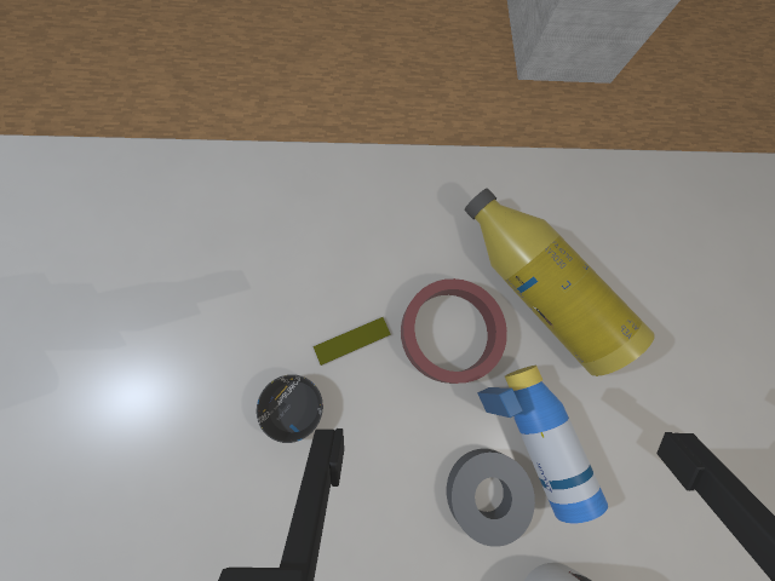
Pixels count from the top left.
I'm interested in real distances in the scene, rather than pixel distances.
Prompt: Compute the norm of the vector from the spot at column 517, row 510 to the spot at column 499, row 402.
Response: 9.5 cm

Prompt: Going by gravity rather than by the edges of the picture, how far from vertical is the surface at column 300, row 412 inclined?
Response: 90°

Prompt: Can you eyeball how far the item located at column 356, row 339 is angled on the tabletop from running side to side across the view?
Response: 24°

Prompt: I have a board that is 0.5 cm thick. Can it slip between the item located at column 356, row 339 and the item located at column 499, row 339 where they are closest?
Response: yes

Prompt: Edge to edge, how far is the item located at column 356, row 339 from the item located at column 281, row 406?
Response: 1.8 cm

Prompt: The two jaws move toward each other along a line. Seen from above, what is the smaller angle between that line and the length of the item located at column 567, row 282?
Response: 49°

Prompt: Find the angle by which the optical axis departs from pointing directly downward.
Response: 15°

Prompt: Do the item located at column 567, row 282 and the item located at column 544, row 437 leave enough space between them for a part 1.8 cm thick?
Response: yes

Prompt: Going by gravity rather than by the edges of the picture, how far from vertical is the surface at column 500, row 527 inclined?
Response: 90°

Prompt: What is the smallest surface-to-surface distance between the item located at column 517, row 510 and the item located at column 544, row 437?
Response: 0.8 cm

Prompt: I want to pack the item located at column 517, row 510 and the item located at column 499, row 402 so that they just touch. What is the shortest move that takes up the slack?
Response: 3.2 cm

